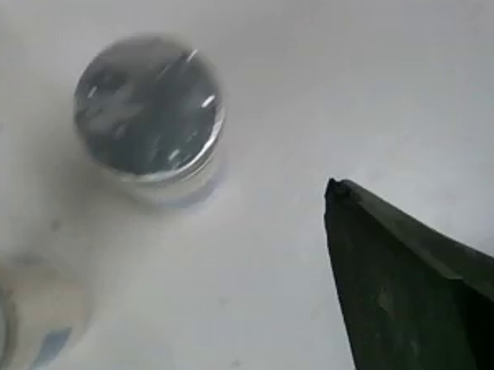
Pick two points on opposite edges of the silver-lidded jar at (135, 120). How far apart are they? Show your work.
Physical size ≈ 5.5 cm
Edge pixels: (75, 120), (223, 120)
Size in the image = 223 - 75 = 148 px
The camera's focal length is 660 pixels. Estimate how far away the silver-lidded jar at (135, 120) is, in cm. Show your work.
Depth = focal length × physical size / size in the image = 660 × 5.5 / 148 = 24.5 cm
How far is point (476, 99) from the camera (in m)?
0.378
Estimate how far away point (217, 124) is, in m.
0.240
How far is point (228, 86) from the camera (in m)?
0.394
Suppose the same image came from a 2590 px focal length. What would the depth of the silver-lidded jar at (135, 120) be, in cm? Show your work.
Depth = focal length × physical size / size in the image = 2590 × 5.5 / 148 = 96.2 cm
